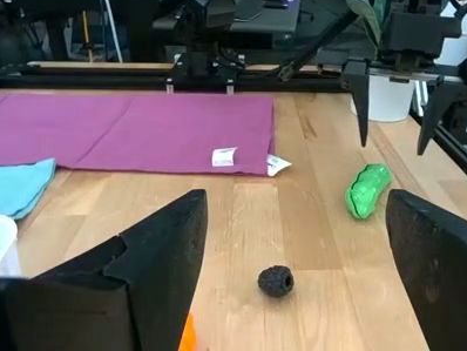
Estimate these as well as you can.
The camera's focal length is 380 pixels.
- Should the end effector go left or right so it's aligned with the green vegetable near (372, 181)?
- Right.
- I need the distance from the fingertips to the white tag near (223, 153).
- 35.3 cm.
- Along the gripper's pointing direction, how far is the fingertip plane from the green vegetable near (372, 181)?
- 25.9 cm.
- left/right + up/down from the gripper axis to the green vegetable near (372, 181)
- 10.0 cm right / 11.5 cm down.
